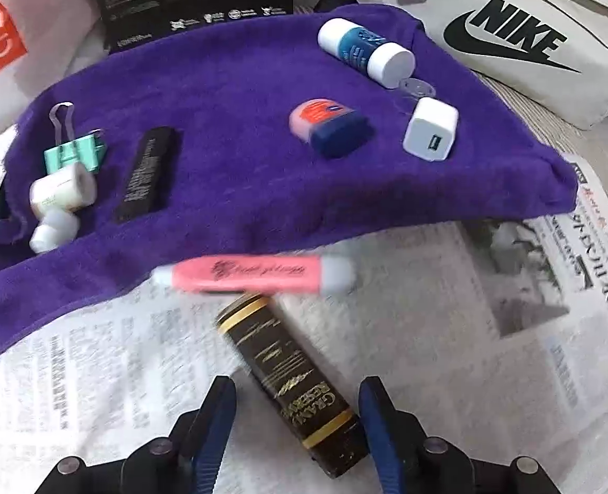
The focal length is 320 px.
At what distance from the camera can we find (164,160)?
0.166 metres

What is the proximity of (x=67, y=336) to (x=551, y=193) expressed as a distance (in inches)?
11.03

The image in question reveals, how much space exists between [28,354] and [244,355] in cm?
12.7

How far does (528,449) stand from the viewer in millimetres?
97

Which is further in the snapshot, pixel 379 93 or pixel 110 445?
pixel 379 93

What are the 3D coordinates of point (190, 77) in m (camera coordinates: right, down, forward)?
(-0.090, -0.143, 0.227)

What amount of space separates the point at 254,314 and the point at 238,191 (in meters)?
0.048

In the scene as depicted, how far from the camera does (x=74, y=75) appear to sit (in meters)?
0.200

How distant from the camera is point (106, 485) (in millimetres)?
53

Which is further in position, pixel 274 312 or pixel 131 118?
pixel 131 118

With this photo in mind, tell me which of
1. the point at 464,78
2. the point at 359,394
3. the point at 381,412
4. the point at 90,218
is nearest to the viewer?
the point at 381,412

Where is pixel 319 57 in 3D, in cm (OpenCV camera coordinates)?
(1.4, -16.3, 24.1)

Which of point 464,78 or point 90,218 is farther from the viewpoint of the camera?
point 464,78

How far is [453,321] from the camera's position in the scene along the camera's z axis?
133mm

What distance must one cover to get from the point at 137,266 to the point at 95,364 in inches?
2.04

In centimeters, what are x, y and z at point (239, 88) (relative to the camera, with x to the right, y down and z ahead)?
(-4.6, -11.9, 21.4)

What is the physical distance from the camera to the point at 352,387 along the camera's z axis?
0.118 meters

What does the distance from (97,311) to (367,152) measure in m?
0.168

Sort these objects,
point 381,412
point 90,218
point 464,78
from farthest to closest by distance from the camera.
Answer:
point 464,78, point 90,218, point 381,412

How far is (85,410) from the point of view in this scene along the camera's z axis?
0.107m

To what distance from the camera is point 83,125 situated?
20.4cm

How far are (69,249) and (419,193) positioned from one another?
0.152m

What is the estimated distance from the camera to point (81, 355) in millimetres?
121
